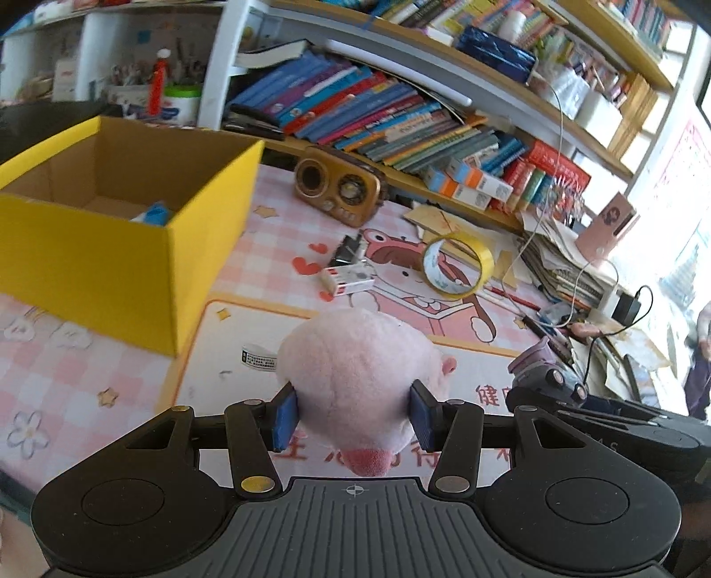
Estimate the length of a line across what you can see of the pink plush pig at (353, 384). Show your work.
Actual span ≈ 6.4 cm
Opposite edges: (313, 437), (402, 321)
Span in pixels = √((402 − 313)² + (437 − 321)²) = 146 px
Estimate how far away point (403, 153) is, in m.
0.653
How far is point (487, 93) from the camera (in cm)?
62.1
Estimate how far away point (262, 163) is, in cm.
61.4
